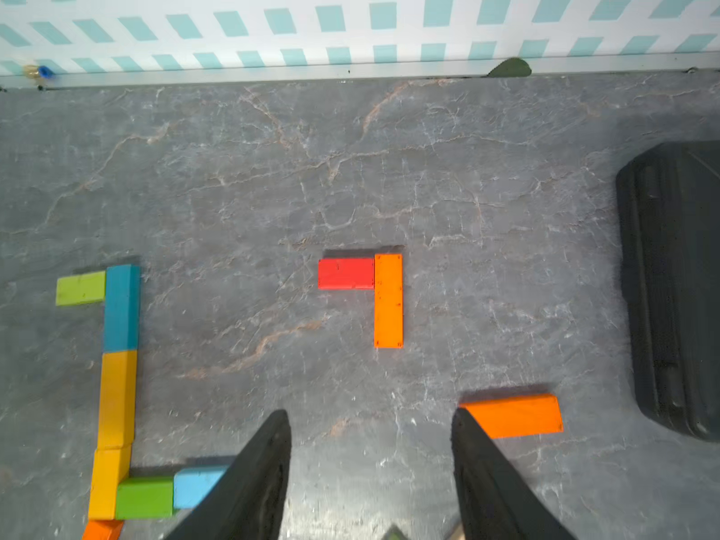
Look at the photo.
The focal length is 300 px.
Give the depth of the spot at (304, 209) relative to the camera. About 353 millimeters.
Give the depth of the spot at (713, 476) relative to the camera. About 267 millimeters.
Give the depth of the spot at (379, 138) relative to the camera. About 354 millimeters.
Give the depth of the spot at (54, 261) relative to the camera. About 385 millimeters.
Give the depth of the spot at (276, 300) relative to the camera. About 342 millimeters.
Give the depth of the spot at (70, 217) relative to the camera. About 391 millimeters.
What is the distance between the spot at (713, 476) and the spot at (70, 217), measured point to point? About 735 millimeters.
